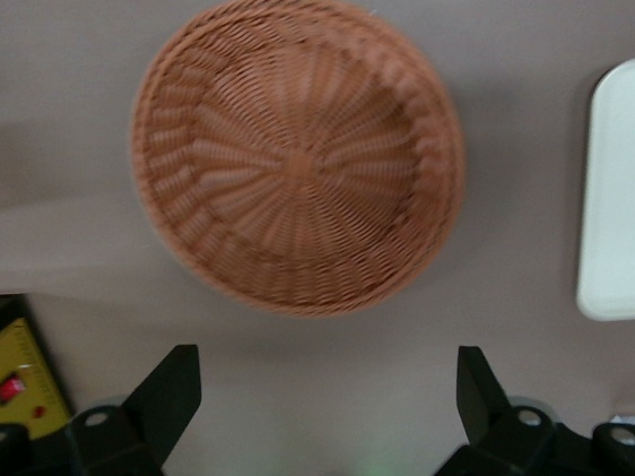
What is the depth value of the basket? Use centimetres. Answer: 41.3
Looking at the picture, what's the actual width of the basket? Use centimetres. Answer: 28.4
